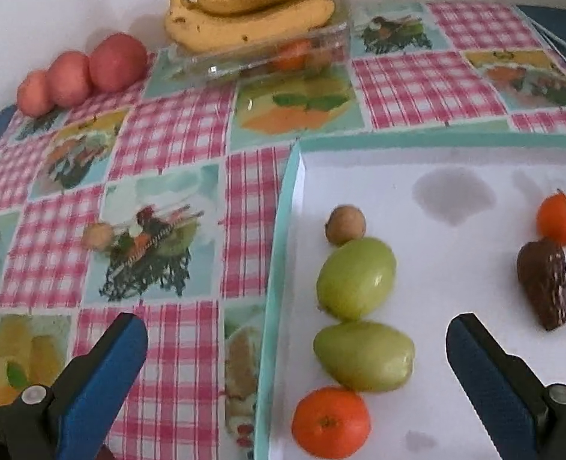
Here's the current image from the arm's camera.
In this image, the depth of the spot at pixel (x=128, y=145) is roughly 13.7 inches.
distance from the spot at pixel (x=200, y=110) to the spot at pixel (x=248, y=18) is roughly 4.2 inches
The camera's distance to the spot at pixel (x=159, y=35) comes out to 18.0 inches.
